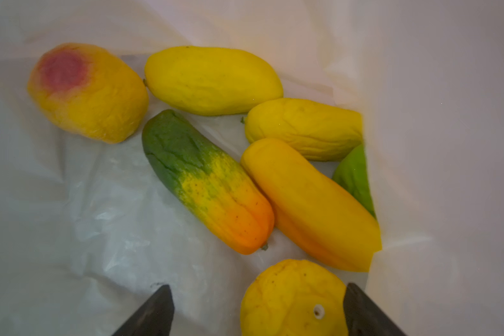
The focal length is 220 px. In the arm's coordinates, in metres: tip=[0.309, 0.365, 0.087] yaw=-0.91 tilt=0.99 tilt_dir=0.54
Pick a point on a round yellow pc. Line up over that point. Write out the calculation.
Round yellow pc: at (293, 314)
Where the gripper would land: (243, 297)
Error right in the image: about 0.023 m
Error up in the image: about -0.008 m
Image right, in the arm's axes = (cos(yaw), sin(yaw)) = (cos(-0.91), sin(-0.91)) = (0.614, -0.790)
Image up, in the arm's axes = (-sin(yaw), cos(yaw)) = (0.790, 0.614)
Move = error right * image right + error up * image up = 0.023 * (0.614, -0.790) + (-0.008) * (0.790, 0.614) = (0.008, -0.023) m
New position = tip + move = (0.309, 0.365) + (0.008, -0.023) = (0.317, 0.342) m
Distance to move = sqrt(0.008^2 + (-0.023)^2) = 0.024 m
Lined up before moving (within 0.02 m)? 0.024 >= 0.02, so no
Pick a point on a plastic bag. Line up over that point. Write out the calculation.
Plastic bag: at (97, 218)
Where the gripper would land: (243, 297)
Error right in the image: about -0.105 m
Error up in the image: about 0.049 m
Image right, in the arm's axes = (cos(yaw), sin(yaw)) = (cos(-0.91), sin(-0.91)) = (0.614, -0.790)
Image up, in the arm's axes = (-sin(yaw), cos(yaw)) = (0.790, 0.614)
Move = error right * image right + error up * image up = -0.105 * (0.614, -0.790) + 0.049 * (0.790, 0.614) = (-0.026, 0.113) m
New position = tip + move = (0.309, 0.365) + (-0.026, 0.113) = (0.283, 0.478) m
Distance to move = sqrt((-0.026)^2 + 0.113^2) = 0.116 m
Lined up before moving (within 0.02 m)? 0.116 >= 0.02, so no
